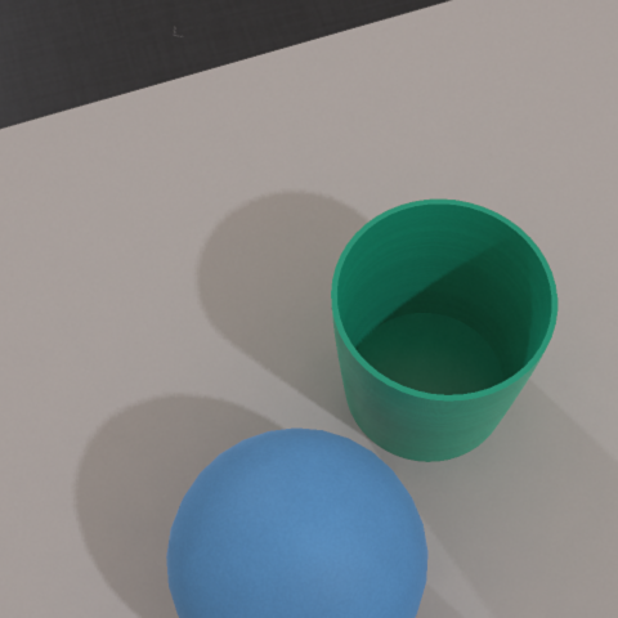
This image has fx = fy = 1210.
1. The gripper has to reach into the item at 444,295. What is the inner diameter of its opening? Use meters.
0.056
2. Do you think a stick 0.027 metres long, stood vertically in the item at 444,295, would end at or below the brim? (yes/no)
Yes.
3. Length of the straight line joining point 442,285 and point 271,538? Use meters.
0.114
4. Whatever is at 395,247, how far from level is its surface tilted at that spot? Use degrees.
86
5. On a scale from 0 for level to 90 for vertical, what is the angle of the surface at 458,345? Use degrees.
0
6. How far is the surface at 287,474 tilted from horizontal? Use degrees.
23
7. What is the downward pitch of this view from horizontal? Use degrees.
63
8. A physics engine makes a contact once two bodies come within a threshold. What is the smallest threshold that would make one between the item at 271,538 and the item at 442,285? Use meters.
0.012
